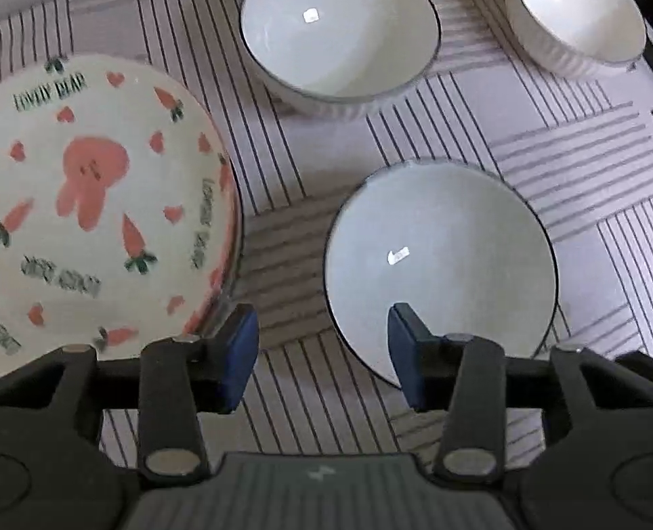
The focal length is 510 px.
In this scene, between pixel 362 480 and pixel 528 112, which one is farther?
pixel 528 112

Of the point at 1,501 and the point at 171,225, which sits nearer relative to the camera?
the point at 1,501

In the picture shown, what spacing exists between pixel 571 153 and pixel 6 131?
38.3cm

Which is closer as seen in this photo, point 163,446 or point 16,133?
point 163,446

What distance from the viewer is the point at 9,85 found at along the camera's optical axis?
0.260m

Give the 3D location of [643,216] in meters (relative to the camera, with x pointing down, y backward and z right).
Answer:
(-0.029, -0.321, 0.233)

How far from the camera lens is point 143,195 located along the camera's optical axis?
277 millimetres

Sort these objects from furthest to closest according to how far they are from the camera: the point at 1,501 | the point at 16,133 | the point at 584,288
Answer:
the point at 584,288
the point at 16,133
the point at 1,501

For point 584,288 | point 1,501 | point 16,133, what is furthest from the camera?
point 584,288

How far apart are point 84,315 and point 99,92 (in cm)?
13.4

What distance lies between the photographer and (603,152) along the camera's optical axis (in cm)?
33.2

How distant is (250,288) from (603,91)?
0.311 metres

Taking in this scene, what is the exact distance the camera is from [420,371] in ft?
0.341

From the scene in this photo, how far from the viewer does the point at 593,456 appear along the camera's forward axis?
6.0cm

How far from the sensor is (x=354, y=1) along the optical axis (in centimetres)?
30.3

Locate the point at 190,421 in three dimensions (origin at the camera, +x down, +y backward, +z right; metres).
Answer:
(0.024, -0.072, -0.020)

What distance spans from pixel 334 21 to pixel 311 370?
0.223 metres

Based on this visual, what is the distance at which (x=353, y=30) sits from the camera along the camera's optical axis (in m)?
0.317

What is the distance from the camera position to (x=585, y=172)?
32.5cm

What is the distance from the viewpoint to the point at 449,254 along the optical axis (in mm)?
270

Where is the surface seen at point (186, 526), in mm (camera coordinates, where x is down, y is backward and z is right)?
(31, -52, -16)

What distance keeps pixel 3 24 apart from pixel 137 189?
21.1 centimetres

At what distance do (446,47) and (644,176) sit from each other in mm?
183
